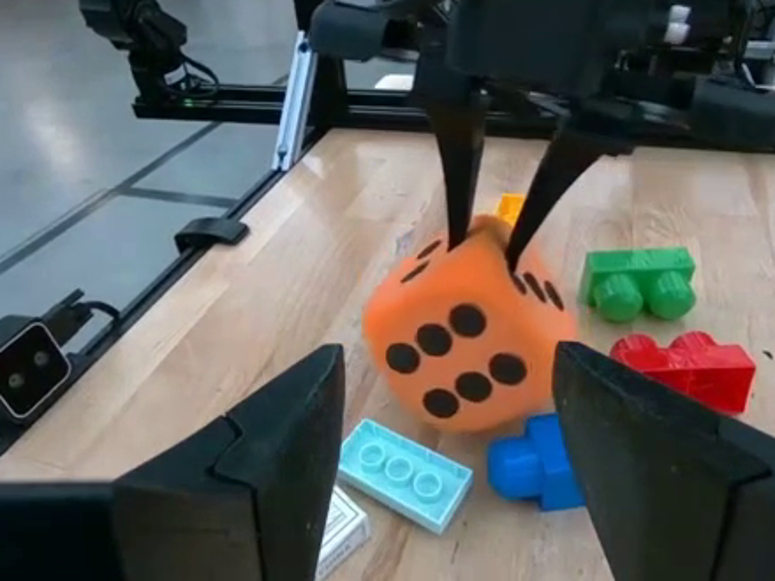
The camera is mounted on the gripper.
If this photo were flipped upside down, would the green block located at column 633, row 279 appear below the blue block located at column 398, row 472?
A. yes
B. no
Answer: A
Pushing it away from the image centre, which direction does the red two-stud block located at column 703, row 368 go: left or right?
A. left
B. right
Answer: B
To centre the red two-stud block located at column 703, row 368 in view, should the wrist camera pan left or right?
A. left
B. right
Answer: B
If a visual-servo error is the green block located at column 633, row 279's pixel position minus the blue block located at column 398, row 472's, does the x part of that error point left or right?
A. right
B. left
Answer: A
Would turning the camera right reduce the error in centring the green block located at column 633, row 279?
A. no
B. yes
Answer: B
